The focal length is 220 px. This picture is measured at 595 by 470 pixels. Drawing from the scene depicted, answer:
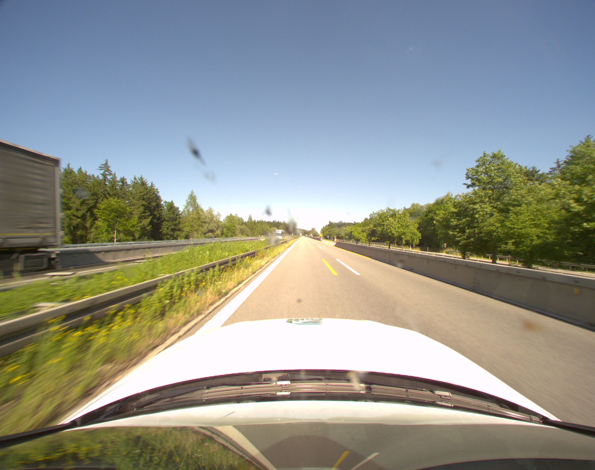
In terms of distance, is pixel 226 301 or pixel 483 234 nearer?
pixel 226 301

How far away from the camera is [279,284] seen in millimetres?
7172

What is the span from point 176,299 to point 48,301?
1501 mm

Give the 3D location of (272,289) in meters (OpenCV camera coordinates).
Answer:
(-0.85, 1.59, 6.47)

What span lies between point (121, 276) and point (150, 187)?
2990 inches

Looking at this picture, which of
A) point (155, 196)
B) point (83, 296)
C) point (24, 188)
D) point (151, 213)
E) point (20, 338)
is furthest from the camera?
point (155, 196)

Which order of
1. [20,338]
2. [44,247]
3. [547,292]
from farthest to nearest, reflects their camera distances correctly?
[44,247], [547,292], [20,338]

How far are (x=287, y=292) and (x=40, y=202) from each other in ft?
26.9

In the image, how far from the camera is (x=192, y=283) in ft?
15.7

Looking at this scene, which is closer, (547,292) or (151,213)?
(547,292)

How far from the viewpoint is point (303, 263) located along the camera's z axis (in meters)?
12.4

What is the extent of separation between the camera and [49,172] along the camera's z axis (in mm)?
7198

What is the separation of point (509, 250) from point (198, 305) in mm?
15827

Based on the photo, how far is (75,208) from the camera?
26.3 feet

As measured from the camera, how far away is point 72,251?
8.36m

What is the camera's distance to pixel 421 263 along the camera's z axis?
28.6 ft

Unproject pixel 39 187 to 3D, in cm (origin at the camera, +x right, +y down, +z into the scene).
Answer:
(-813, -141, 691)

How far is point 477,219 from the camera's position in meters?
14.3

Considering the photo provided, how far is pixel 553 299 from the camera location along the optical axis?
4080mm

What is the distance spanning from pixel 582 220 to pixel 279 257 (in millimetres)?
14152

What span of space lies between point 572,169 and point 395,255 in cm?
3244

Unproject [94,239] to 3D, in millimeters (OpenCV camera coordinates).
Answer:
(-8105, 229, 8702)

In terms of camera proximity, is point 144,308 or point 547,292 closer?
point 144,308
